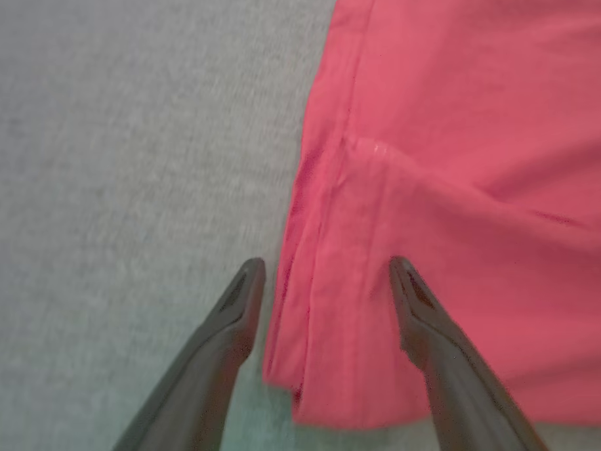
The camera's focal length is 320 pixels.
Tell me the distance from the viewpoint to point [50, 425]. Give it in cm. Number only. 9
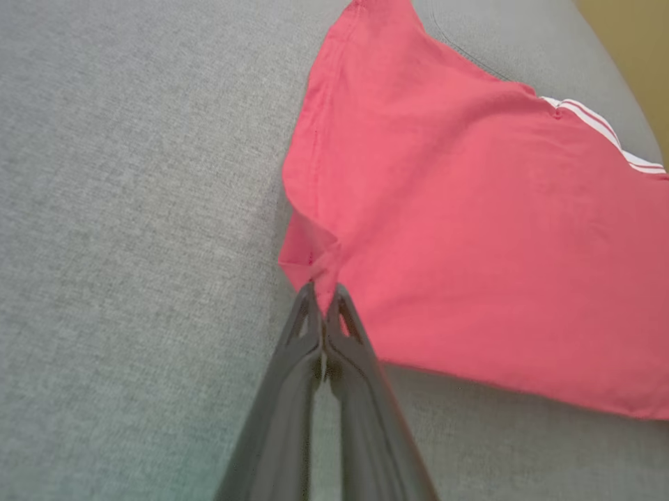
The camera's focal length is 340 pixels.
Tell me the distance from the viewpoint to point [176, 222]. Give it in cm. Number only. 14
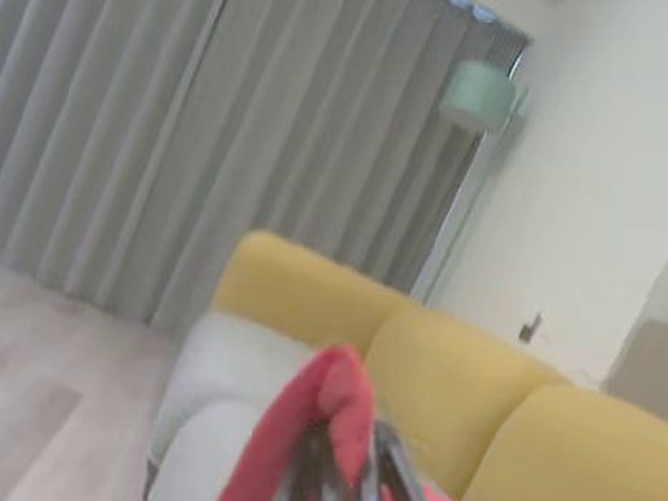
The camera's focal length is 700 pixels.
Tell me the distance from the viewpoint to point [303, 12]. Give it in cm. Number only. 352
